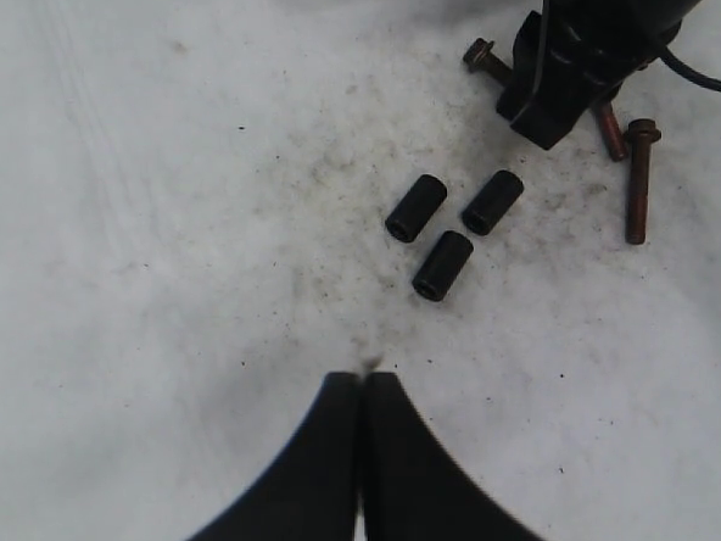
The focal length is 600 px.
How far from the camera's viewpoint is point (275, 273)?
0.292 m

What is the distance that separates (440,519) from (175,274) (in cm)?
23.2

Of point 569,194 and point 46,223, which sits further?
point 569,194

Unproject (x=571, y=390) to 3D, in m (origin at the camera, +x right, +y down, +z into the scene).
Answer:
(0.108, 0.061, 0.314)

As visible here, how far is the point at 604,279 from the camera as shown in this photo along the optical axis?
335 mm

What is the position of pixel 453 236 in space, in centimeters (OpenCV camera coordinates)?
(4.7, -1.7, 30.4)

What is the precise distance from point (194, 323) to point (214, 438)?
5.2 centimetres

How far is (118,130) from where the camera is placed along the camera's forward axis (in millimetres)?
290

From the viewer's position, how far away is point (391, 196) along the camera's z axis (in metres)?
0.316

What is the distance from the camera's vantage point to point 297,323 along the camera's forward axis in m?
0.289

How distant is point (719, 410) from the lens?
1.088ft

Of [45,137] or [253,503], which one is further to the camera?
[45,137]

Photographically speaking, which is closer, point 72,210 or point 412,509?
point 412,509

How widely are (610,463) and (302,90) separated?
0.248m

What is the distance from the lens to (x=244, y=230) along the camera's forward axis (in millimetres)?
293

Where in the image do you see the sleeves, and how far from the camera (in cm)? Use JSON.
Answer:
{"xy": [443, 266], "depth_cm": 29.8}

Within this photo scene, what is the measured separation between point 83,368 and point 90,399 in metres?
0.013

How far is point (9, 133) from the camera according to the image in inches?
10.91
